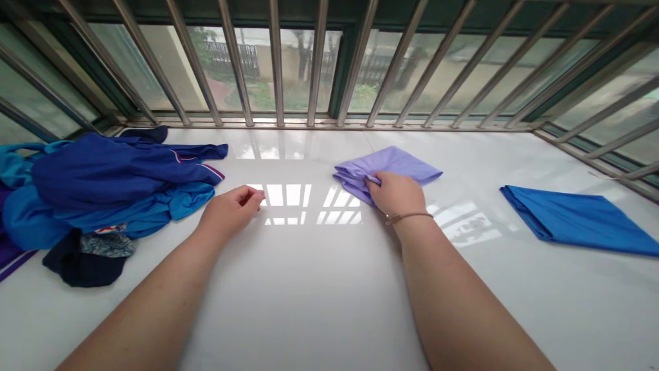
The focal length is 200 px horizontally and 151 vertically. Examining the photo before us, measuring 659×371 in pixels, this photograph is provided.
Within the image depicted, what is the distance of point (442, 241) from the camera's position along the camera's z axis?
0.333 metres

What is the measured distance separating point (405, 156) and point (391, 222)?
10.45 inches

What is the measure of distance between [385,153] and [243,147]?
48.9 cm

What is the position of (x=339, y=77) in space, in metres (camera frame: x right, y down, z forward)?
(0.031, -0.424, 0.545)

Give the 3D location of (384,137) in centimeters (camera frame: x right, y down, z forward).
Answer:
(18.6, -22.2, 68.7)

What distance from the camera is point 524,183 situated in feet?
2.990

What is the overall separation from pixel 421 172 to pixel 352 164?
6.76 inches

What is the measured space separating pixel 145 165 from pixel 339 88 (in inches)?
22.11

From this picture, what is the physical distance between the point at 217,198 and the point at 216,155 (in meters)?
0.219

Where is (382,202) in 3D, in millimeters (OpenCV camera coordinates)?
(98, 40, 405)

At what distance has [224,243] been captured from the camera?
316mm

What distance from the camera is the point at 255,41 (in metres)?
4.717

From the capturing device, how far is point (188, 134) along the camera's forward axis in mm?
564

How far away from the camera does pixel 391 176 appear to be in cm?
42.4

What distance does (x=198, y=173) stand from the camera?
38.9 cm

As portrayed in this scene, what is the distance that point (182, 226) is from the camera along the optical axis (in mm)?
374

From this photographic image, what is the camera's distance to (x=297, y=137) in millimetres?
687

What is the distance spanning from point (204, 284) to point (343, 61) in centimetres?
70.1
